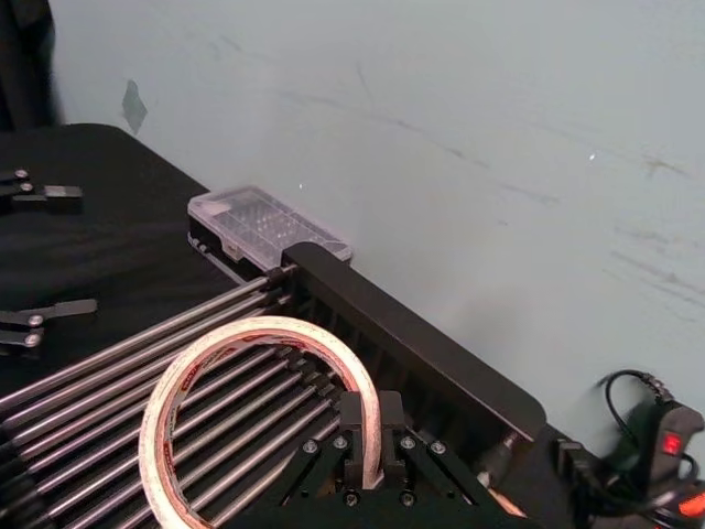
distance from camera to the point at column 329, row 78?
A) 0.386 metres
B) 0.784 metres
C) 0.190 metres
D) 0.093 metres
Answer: A
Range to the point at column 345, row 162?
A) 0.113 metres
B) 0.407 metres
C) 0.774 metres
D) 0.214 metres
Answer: B
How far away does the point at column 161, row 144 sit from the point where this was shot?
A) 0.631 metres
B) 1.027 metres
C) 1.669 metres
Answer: A
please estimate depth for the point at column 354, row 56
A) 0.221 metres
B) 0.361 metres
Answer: B
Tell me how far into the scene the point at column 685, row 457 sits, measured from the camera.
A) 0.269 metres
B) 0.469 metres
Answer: A
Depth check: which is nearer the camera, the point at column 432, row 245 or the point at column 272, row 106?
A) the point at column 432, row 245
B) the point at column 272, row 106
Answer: A
